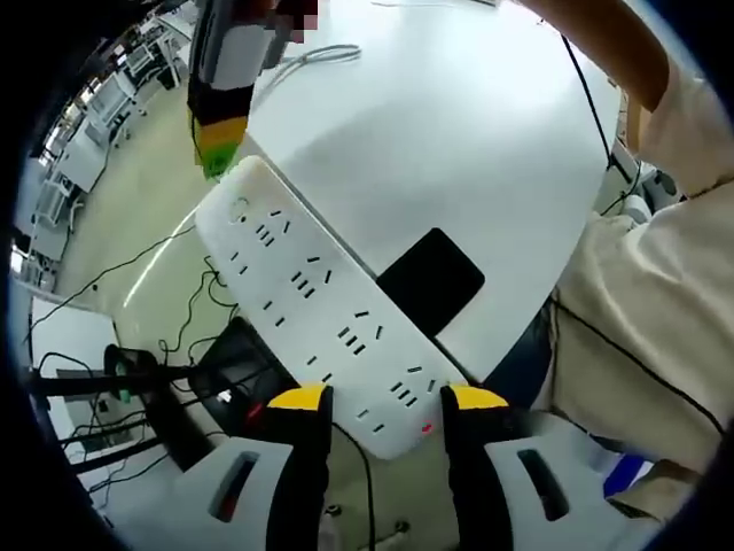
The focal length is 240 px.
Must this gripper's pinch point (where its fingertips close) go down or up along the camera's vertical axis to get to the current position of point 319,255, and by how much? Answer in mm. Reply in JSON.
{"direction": "up", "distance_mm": 62}

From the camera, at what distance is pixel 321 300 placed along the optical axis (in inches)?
5.08

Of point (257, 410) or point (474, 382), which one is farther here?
point (257, 410)

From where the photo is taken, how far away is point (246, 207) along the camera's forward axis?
0.14 m

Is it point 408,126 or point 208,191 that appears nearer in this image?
point 408,126

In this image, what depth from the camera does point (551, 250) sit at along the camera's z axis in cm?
15.8

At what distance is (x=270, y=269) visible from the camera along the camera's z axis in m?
0.13

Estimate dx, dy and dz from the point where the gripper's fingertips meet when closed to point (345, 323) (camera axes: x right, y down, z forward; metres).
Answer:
(-0.018, -0.025, 0.003)

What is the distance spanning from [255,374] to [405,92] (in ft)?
3.00

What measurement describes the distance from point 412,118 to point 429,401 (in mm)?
215

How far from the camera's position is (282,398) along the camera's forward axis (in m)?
0.08

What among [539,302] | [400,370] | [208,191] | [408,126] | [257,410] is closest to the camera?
[400,370]

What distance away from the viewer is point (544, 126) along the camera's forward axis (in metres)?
0.19

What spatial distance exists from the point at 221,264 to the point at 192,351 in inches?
41.62

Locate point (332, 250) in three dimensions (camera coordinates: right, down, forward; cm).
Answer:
(-2.9, -1.4, 13.4)

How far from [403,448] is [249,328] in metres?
0.85

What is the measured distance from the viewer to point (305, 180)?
16.0 cm

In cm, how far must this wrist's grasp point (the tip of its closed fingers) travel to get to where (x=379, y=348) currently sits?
1.2

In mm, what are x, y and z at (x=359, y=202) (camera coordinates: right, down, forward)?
(-16, -49, 157)

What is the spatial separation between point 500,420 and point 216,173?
181 mm

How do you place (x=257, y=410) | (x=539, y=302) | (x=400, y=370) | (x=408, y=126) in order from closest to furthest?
(x=400, y=370) < (x=539, y=302) < (x=408, y=126) < (x=257, y=410)

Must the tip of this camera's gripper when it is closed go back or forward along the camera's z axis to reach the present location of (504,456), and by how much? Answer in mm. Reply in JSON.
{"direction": "back", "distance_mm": 76}

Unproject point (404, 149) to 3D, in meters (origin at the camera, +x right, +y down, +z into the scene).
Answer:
(0.016, -0.098, 0.169)

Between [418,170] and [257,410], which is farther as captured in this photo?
[257,410]

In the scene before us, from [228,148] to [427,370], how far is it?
0.16 metres

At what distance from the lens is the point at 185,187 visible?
3.177 feet

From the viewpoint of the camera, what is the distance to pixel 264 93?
185 millimetres
